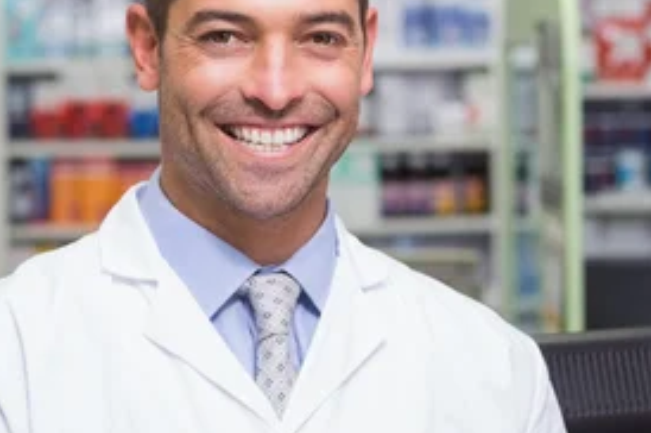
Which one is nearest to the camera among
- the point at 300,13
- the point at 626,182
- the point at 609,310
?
the point at 300,13

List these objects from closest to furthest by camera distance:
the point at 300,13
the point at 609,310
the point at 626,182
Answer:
the point at 300,13
the point at 609,310
the point at 626,182

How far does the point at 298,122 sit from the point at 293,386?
0.77 ft

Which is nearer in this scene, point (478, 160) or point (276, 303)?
point (276, 303)

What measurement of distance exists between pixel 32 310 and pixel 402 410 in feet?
1.10

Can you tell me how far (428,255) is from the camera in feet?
18.6

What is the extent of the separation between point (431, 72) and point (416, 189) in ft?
1.51

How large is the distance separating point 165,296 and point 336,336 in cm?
16

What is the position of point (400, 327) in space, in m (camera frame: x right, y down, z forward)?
(0.07, 0.10, 2.01)

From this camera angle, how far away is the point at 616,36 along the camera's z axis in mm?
7395

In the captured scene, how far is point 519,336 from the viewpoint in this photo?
2064 mm

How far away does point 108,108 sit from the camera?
296 inches

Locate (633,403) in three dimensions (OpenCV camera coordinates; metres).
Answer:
(0.33, 0.20, 2.31)

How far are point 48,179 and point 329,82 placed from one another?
5.73 metres

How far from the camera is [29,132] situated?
7.53 metres

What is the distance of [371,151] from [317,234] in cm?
553

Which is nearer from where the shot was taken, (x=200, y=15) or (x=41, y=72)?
(x=200, y=15)

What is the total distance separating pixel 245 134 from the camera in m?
1.88

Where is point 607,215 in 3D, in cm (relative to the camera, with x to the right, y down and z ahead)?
(98, -1, 762)

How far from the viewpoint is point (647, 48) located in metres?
7.40

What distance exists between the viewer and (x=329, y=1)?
188 cm

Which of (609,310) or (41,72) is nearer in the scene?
(609,310)

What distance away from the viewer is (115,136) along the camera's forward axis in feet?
24.7
